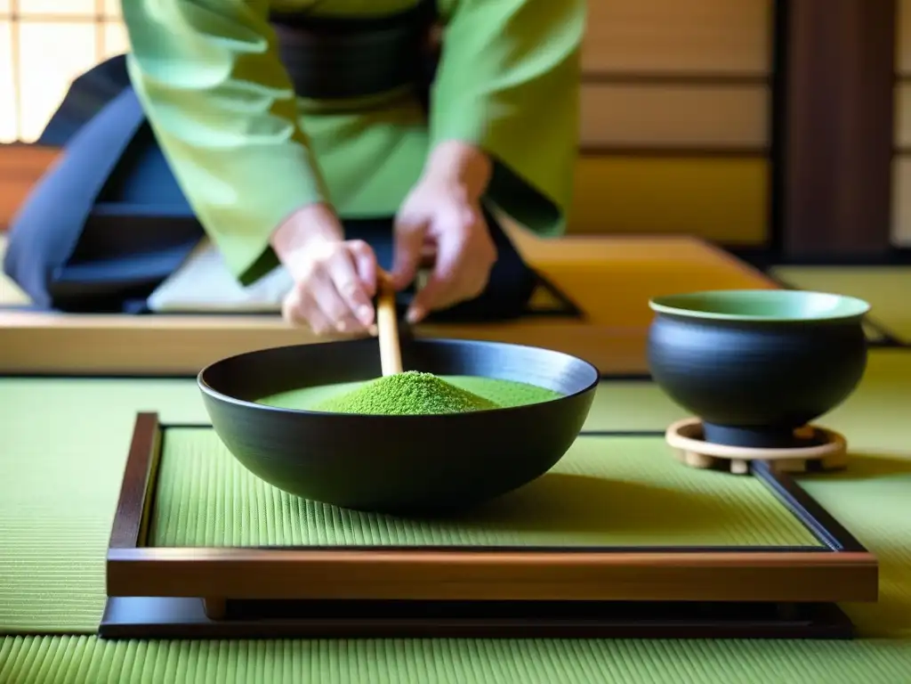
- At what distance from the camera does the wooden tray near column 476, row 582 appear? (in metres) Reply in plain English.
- The wooden tray near column 476, row 582 lies at roughly 0.997 m from the camera.
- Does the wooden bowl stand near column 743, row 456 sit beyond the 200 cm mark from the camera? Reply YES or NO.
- NO.
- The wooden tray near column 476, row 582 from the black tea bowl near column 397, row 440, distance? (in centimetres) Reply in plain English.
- A straight line from the wooden tray near column 476, row 582 to the black tea bowl near column 397, row 440 would be 8.9 cm long.
